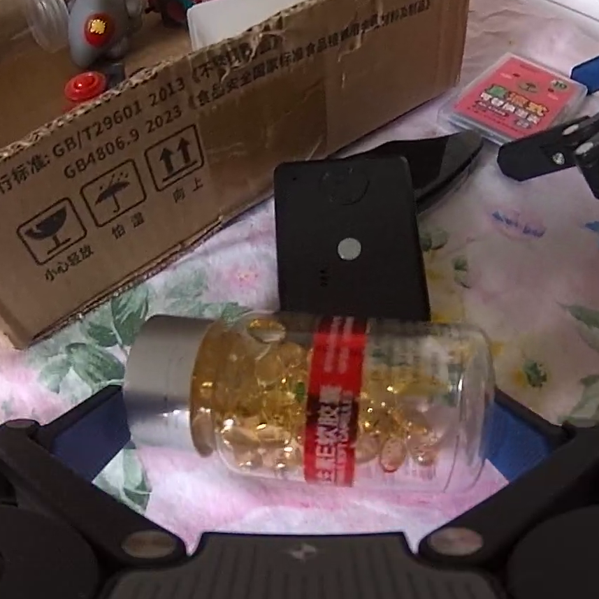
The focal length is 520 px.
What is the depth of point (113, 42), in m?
0.263
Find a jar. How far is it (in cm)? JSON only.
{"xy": [282, 395], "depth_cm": 12.0}
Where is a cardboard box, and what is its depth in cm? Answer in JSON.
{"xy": [42, 210], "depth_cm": 14.5}
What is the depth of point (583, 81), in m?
0.259
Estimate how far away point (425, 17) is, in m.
0.205
